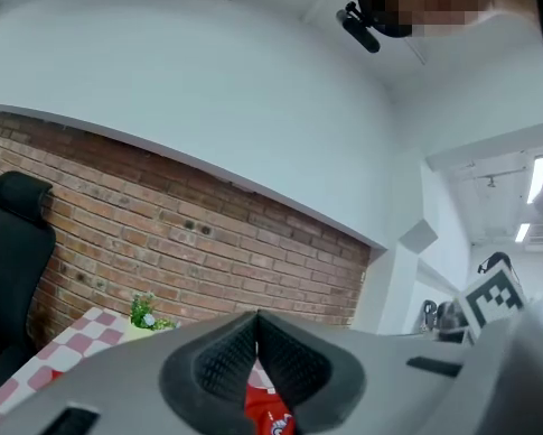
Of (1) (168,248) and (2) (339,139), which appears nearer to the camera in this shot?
(1) (168,248)

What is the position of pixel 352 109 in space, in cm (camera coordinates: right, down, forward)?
(54.4, -71.9, 99.5)

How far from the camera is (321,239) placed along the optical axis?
3.041 ft

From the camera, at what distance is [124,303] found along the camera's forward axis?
1.585 ft

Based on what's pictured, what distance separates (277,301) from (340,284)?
0.443 m

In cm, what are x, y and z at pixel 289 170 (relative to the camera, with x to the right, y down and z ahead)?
(7.7, -19.6, 70.9)

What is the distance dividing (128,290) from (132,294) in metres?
0.023

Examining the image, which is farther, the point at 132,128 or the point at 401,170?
the point at 401,170

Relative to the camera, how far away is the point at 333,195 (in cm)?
80.7

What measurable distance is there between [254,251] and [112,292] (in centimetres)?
63.5

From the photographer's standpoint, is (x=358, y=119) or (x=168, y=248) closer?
(x=168, y=248)

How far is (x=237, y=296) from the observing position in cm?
69.5

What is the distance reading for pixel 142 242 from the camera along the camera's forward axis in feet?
1.809

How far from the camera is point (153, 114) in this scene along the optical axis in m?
0.490

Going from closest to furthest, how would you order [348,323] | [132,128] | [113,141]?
[132,128], [113,141], [348,323]

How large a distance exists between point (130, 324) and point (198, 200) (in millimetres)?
523

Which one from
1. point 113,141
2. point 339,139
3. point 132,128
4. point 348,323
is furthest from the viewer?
point 348,323

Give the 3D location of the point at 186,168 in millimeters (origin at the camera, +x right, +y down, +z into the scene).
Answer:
(-356, -212, 656)

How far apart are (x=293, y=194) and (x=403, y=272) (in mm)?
967

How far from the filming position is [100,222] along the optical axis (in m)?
0.480

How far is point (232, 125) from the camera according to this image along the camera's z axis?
61.9cm

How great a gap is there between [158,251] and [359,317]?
123.2cm

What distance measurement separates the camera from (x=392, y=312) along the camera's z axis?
901mm
